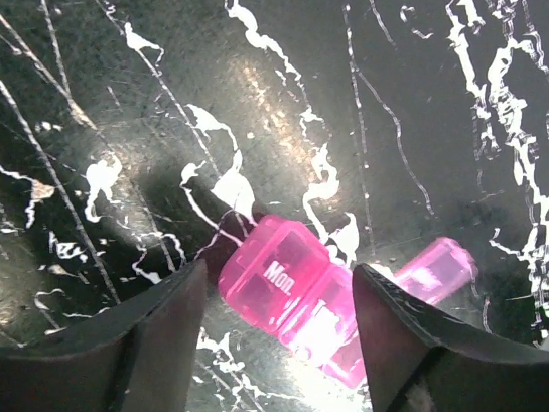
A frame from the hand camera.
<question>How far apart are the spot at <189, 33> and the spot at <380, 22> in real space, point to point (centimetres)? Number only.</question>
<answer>8.9</answer>
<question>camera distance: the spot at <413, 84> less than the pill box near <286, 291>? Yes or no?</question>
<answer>No.</answer>
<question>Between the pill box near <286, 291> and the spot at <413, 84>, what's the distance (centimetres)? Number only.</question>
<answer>12.2</answer>
